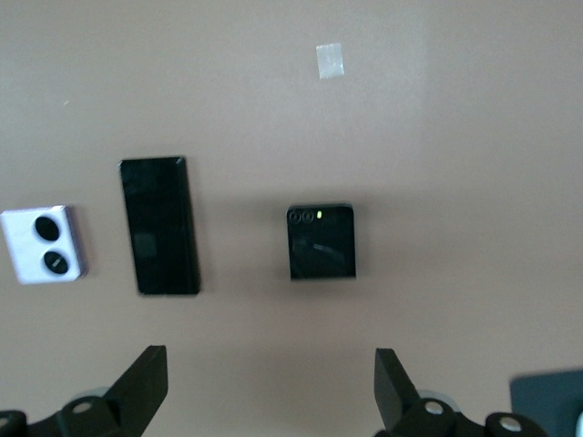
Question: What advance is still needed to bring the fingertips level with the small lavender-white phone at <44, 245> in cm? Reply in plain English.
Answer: About 22.9 cm along the axis.

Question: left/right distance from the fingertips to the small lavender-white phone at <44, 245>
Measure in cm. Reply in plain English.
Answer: Probably 27.0 cm to the left.

